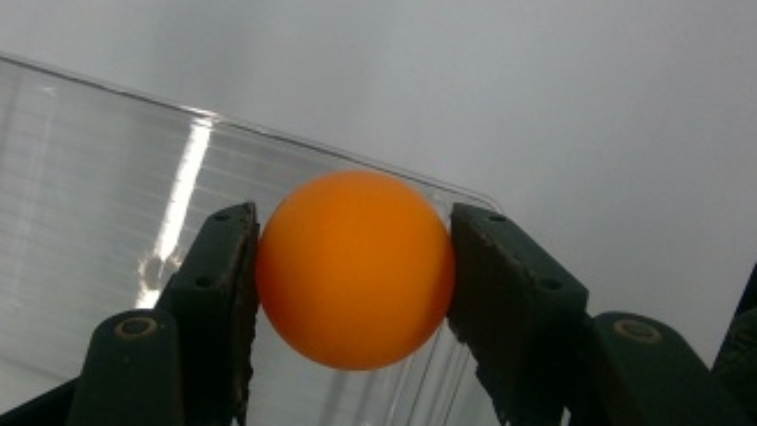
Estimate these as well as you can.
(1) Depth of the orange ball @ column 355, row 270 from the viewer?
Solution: 0.078 m.
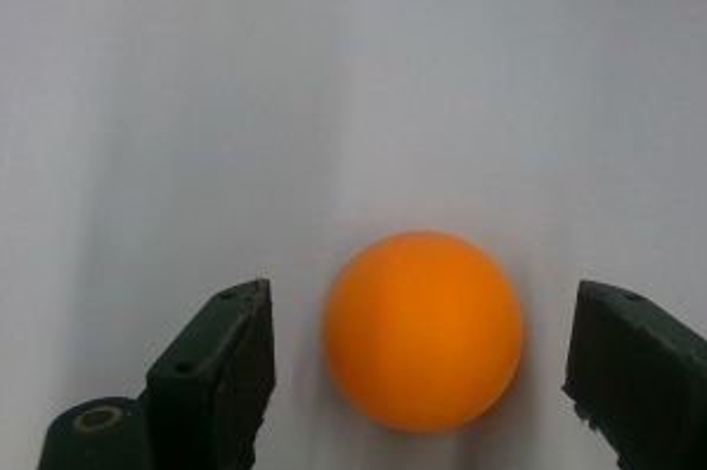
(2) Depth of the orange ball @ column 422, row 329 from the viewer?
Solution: 0.089 m.
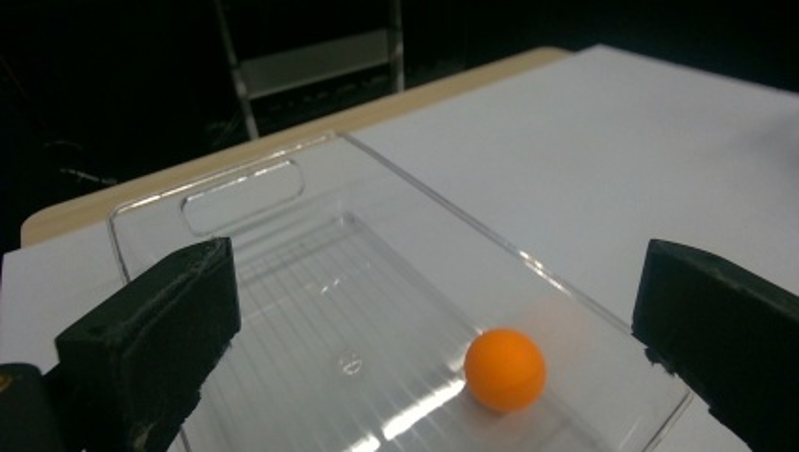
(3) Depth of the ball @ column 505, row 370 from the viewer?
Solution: 0.198 m.
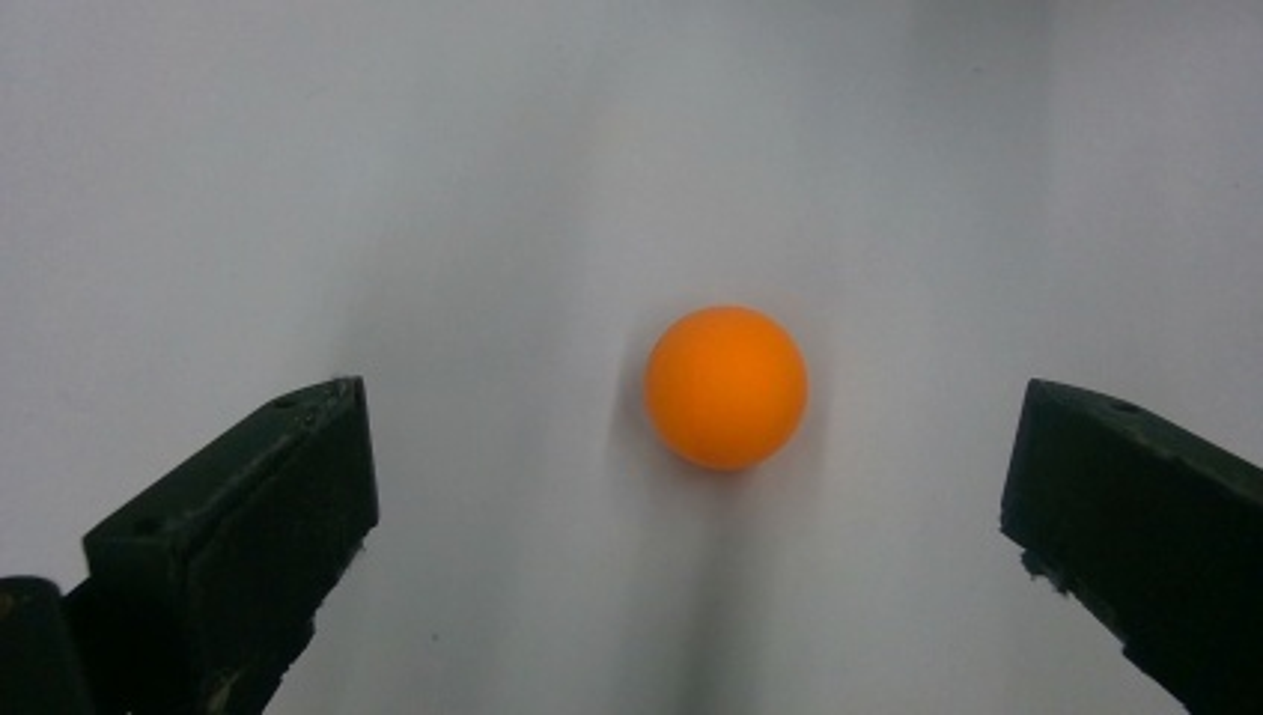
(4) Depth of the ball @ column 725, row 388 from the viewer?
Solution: 0.146 m.
